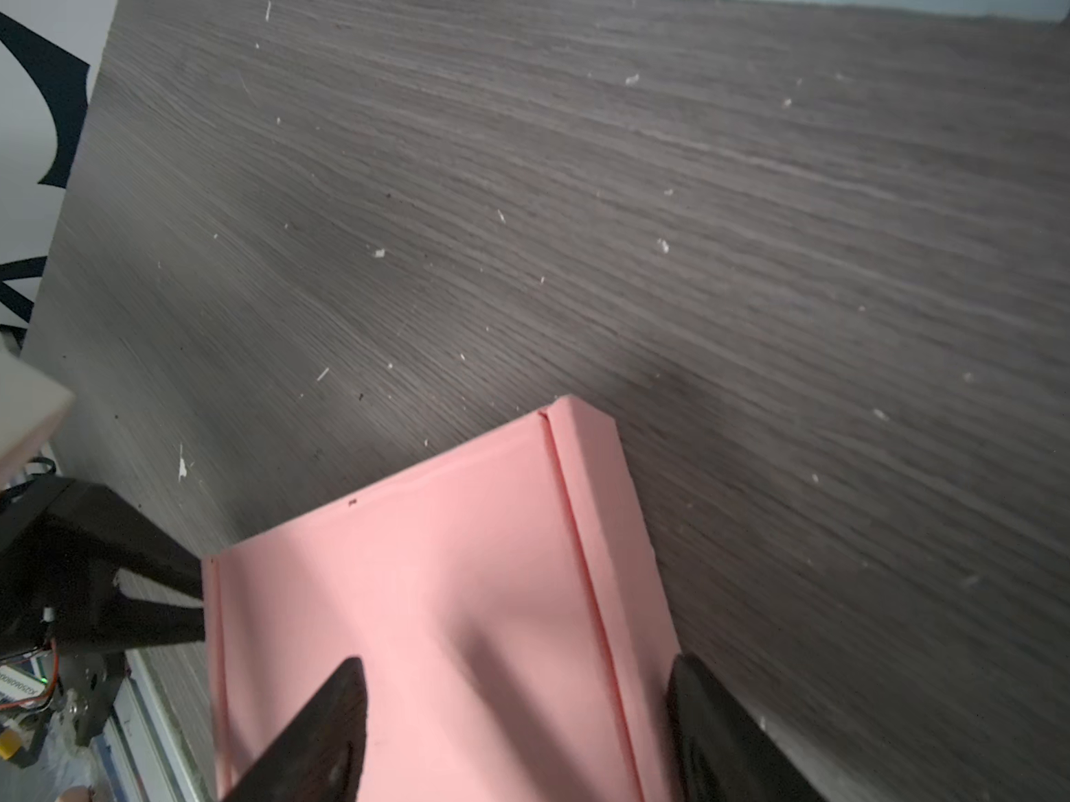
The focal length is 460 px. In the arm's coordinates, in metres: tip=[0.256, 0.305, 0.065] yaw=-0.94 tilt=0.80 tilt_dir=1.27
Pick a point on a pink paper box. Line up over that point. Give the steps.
Pink paper box: at (479, 575)
Where the gripper would land: (528, 670)
Gap right in the image ≈ -0.013 m
Gap up in the image ≈ 0.017 m
Image right, in the arm's axes = (cos(yaw), sin(yaw)) = (cos(-0.94), sin(-0.94)) = (0.590, -0.808)
Image up, in the arm's axes = (-sin(yaw), cos(yaw)) = (0.808, 0.590)
Move = gap right · image right + gap up · image up = -0.013 · (0.590, -0.808) + 0.017 · (0.808, 0.590) = (0.006, 0.021) m
Goal = tip + move = (0.256, 0.305) + (0.006, 0.021) = (0.262, 0.326) m
Length of the move = √(0.006² + 0.021²) = 0.022 m
Lined up before the move (within 0.02 m)? 0.022 ≥ 0.02, so no
